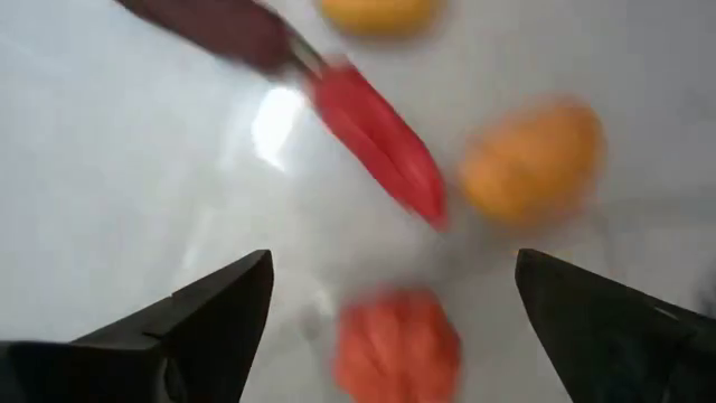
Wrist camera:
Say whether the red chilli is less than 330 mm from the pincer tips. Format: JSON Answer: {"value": true}
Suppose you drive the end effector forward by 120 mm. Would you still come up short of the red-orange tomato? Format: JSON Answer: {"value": false}
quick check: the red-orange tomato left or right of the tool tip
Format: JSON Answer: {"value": "right"}
